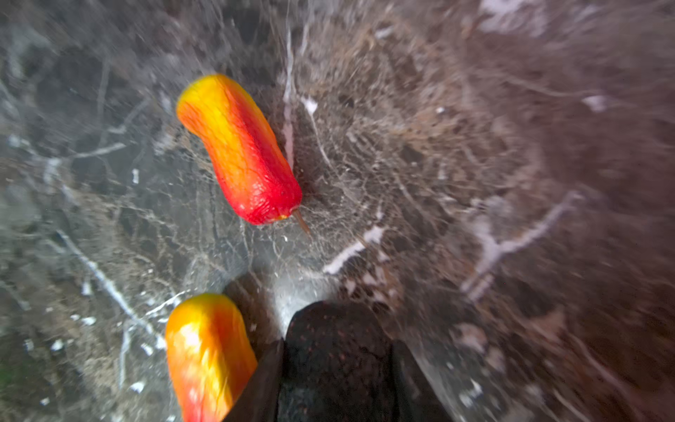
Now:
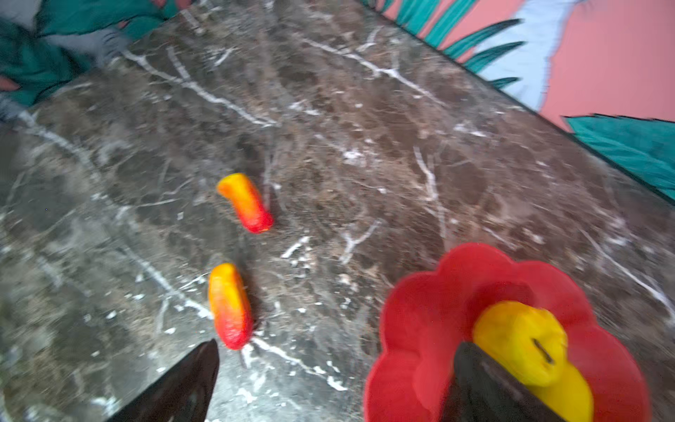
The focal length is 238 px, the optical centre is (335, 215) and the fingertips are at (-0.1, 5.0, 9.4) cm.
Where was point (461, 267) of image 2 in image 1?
out of view
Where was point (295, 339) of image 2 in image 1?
out of view
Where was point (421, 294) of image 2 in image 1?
out of view
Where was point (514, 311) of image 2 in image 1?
out of view
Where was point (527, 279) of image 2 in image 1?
out of view
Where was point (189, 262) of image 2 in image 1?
[156, 267]
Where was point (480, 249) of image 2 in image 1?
out of view
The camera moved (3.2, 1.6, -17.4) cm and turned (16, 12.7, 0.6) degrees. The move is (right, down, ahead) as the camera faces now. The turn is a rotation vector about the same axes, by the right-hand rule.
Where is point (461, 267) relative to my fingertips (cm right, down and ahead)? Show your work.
Same point in image 1: out of view, so can't triangulate
Depth by eye ≈ 25.7 cm
Right of the camera ≈ 13.7 cm
Down from the camera ≈ 5.3 cm
Offset = (right, down, depth) − fingertips = (13.7, 5.3, 25.7) − (-0.1, 5.0, 9.4) = (13.8, 0.3, 16.3) cm
Is that point where the fingertips would close? no
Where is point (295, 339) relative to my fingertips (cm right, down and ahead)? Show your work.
Same point in image 1: out of view, so can't triangulate
Depth by eye ≈ 26.0 cm
Right of the camera ≈ -4.4 cm
Down from the camera ≈ 12.7 cm
Offset = (right, down, depth) − fingertips = (-4.4, 12.7, 26.0) − (-0.1, 5.0, 9.4) = (-4.3, 7.7, 16.6) cm
Is that point where the fingertips would close? no
